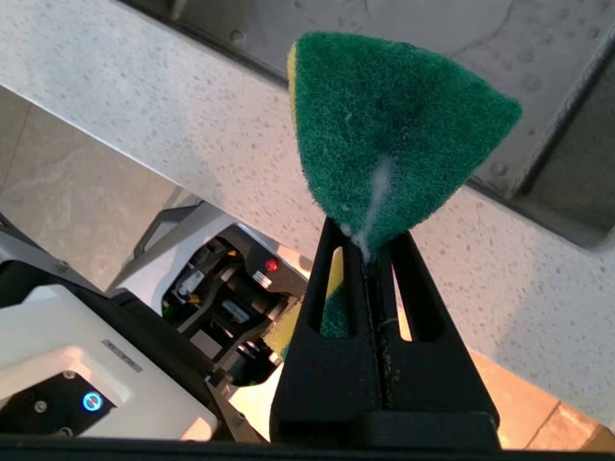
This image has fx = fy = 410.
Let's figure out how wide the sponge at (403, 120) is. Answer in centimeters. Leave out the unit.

5.2

